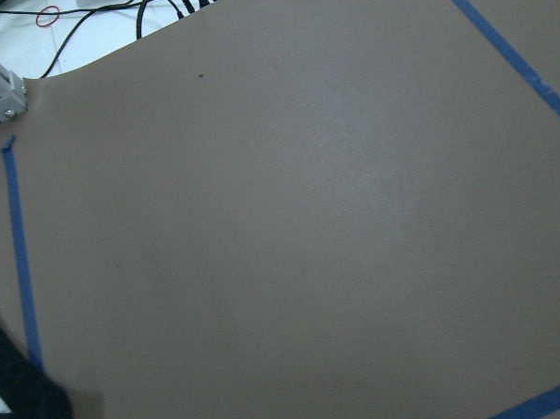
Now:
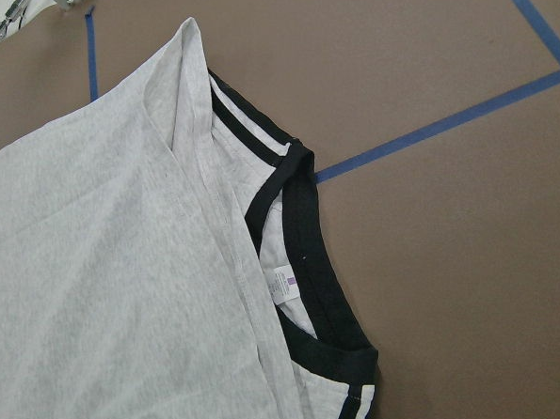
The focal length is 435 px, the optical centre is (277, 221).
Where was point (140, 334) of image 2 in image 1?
out of view
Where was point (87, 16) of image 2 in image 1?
[4, 151]
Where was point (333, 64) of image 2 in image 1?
[396, 263]
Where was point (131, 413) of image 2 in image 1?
out of view
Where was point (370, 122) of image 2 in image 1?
[474, 366]
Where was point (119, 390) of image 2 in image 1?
out of view
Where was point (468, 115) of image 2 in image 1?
out of view
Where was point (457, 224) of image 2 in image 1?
out of view
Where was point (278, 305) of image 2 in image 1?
out of view
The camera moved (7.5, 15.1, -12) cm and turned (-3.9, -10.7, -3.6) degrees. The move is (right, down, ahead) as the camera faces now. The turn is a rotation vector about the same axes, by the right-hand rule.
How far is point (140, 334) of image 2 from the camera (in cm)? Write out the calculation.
Match in image 1: out of view, so can't triangulate
Depth by eye ≈ 34.4 cm
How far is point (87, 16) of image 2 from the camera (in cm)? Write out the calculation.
Match in image 1: (4, 151)
Lens distortion: small
Without the rotation = (4, 151) rotated by (3.9, 10.7, 3.6) degrees = (109, 115)
Parallax in y = 115 − 16 = 99 px
Pixels from centre = 115 − 221 = -106 px
Depth = (focal length × move down − pixels from centre × move ahead) ÷ parallax = (435 × 15.1 − (-106) × (-12)) ÷ 99 = (6568.5 − 1272) ÷ 99 = 5296.5 ÷ 99 = 53.5 cm
